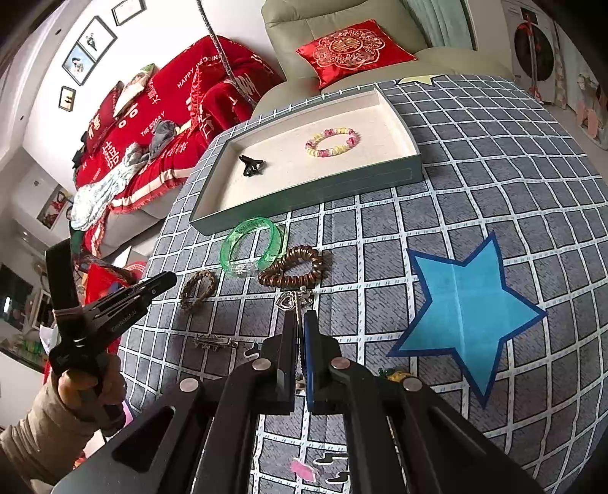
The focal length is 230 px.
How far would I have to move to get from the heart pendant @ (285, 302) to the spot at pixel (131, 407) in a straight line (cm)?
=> roughly 29.1 cm
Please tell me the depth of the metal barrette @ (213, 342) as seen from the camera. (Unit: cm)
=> roughly 21.7 cm
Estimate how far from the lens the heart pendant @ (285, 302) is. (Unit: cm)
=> roughly 20.5 cm
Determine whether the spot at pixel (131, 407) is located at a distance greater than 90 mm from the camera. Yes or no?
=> yes
